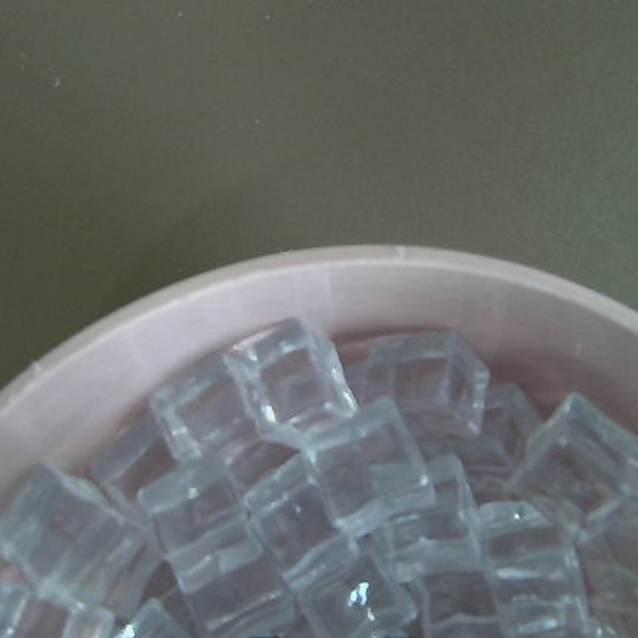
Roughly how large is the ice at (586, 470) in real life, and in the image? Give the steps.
Physical size ≈ 2.7 cm
Edges: (552, 518), (620, 426)
Size in pixels = sqrt((620 - 552)^2 + (518 - 426)^2) = 114 px
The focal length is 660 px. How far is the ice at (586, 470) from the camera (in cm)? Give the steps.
Depth = focal length * physical size / size in pixels = 660 * 2.7 / 114 = 15.6 cm
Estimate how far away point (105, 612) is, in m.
0.165
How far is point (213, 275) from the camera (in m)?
0.120
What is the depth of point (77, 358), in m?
0.121
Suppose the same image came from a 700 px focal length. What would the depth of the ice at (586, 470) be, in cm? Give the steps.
Depth = focal length * physical size / size in pixels = 700 * 2.7 / 114 = 16.6 cm
